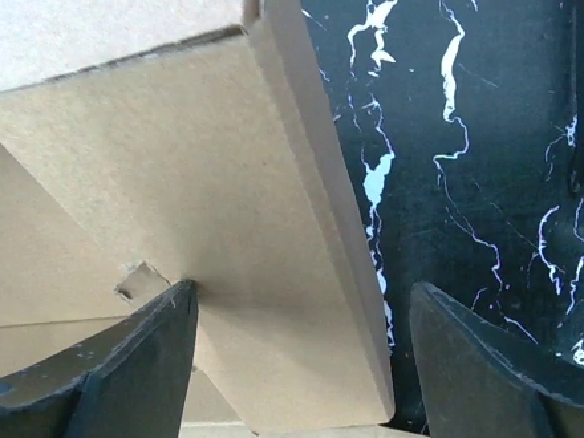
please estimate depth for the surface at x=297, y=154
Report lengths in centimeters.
10.7 centimeters
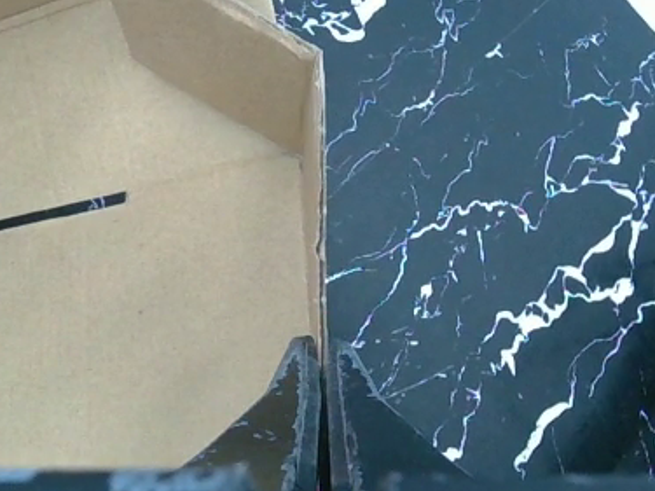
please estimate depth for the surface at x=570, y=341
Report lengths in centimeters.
37.1 centimeters
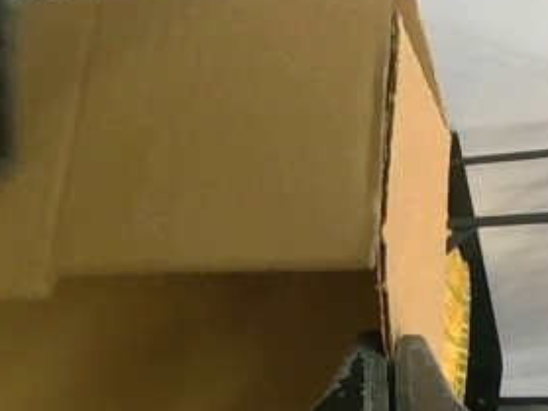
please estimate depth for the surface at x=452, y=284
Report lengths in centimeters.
68.9 centimeters
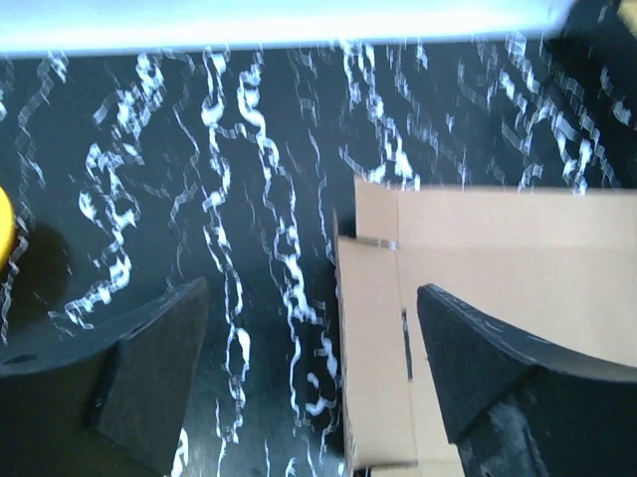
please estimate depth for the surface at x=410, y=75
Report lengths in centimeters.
45.5 centimeters
